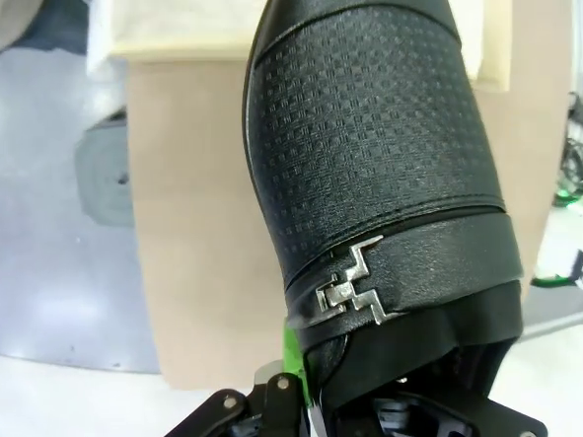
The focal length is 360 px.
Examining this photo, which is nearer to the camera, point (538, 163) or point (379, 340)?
point (379, 340)

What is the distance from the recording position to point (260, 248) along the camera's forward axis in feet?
1.391

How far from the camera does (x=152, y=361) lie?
1.499 metres

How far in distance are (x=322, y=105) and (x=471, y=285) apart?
64 mm

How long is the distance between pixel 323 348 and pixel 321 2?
0.106m

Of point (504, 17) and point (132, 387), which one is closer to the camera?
point (504, 17)

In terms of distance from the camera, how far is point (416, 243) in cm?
8.6

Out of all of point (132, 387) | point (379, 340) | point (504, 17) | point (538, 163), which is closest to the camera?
point (379, 340)

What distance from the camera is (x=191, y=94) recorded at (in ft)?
1.157

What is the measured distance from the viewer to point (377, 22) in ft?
0.319

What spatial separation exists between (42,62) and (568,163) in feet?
5.278

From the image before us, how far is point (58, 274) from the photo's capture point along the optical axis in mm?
1307

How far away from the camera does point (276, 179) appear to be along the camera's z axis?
10.8 cm

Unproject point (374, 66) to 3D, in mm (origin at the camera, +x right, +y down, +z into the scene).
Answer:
(24, -44, 95)

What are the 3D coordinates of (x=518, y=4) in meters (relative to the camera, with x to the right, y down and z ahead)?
(0.307, -0.297, 0.353)

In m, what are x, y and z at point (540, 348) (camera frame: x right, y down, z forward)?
(1.384, 0.704, 1.547)

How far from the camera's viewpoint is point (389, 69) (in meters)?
0.095

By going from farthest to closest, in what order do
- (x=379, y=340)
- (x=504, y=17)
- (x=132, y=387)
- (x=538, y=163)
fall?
(x=132, y=387), (x=538, y=163), (x=504, y=17), (x=379, y=340)

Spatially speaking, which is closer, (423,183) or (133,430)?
(423,183)

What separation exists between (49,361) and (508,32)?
6.987 ft

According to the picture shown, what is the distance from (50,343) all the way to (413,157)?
1927mm

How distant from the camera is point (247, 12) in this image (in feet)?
1.075

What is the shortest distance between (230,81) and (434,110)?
0.989 feet
